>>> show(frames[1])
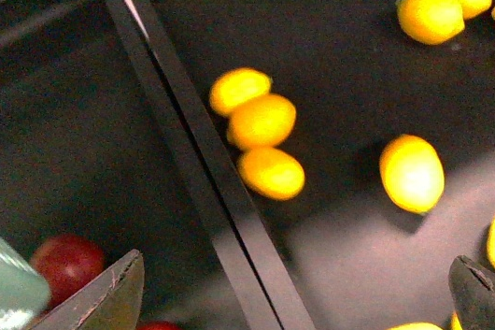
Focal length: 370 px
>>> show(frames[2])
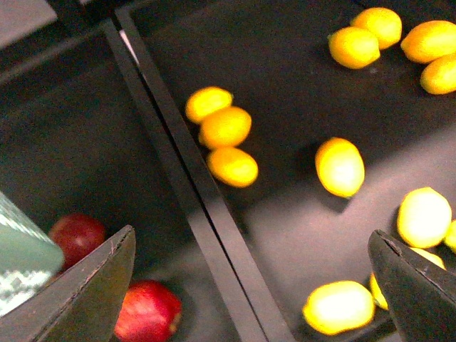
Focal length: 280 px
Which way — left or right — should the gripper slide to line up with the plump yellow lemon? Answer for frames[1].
right
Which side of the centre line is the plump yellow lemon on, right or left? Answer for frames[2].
right
